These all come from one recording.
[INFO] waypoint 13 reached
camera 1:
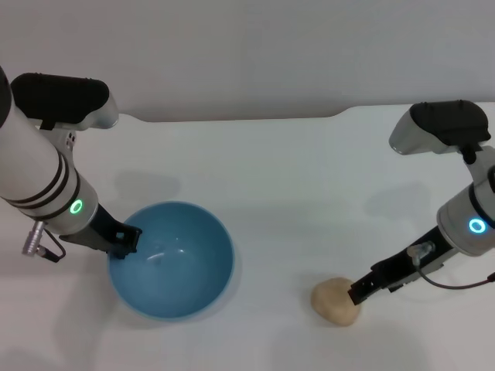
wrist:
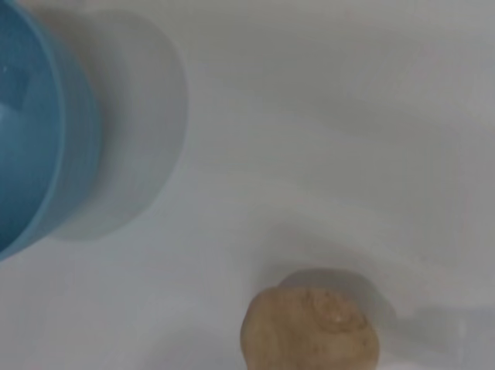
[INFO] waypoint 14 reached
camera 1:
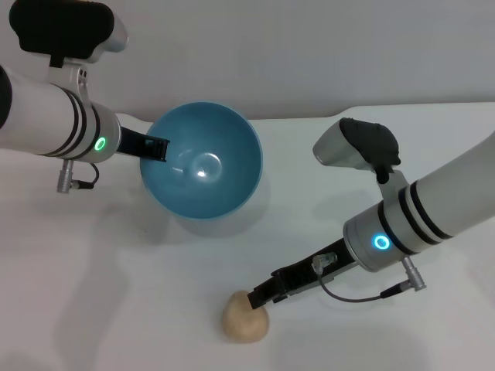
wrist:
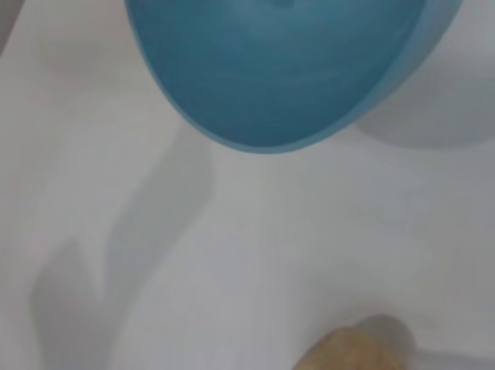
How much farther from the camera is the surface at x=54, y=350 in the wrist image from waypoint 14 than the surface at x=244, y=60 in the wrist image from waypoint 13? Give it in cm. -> 9.1 cm
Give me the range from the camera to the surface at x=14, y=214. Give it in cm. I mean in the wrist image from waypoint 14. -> ~47.2 cm
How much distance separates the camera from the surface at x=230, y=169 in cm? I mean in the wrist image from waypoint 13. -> ~27.9 cm
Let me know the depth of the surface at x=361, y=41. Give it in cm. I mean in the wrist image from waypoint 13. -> ~27.2 cm
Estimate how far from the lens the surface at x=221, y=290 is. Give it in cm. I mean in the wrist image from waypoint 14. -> ~29.8 cm
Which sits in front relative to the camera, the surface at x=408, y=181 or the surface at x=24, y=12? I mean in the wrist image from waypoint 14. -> the surface at x=408, y=181
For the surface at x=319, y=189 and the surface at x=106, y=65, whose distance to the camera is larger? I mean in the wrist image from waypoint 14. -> the surface at x=106, y=65
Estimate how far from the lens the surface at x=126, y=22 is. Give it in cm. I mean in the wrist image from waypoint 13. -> ~32.2 cm
